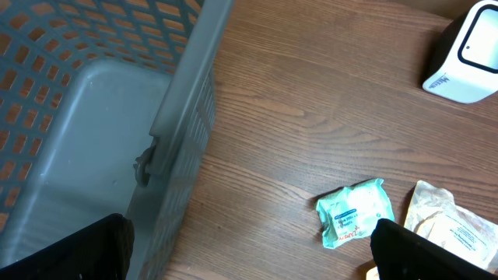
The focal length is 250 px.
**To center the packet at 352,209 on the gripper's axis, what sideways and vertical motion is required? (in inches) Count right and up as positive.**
5.9, -7.0

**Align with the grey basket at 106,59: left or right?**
left

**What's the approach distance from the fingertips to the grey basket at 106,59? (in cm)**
34.2

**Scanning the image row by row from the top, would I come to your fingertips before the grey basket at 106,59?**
nope

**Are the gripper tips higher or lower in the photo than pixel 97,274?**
higher

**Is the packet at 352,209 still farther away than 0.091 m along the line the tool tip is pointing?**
yep

